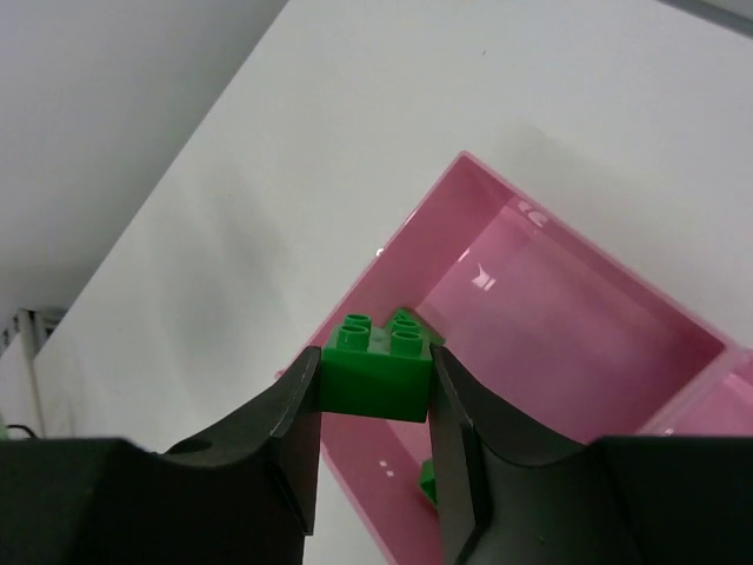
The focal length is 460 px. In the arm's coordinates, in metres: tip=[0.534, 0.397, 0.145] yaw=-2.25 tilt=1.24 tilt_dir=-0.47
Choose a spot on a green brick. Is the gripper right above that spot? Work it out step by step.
Green brick: pixel (380, 374)
Spot straight below the gripper: (376, 355)
Offset right in the image ≈ 0.011 m
Offset up in the image ≈ -0.009 m
Image right, in the arm's axes = (cos(yaw), sin(yaw)) = (cos(-2.25), sin(-2.25)) = (-0.628, -0.778)
Image up, in the arm's axes = (-sin(yaw), cos(yaw)) = (0.778, -0.628)
Move = offset right · image right + offset up · image up = 0.011 · (-0.628, -0.778) + (-0.009) · (0.778, -0.628) = (-0.014, -0.003) m
New position = tip + move = (0.534, 0.397) + (-0.014, -0.003) = (0.520, 0.394) m
Length of the move = √((-0.014)² + (-0.003)²) = 0.014 m
Lined up (within 0.02 m)? 0.014 < 0.02, so yes
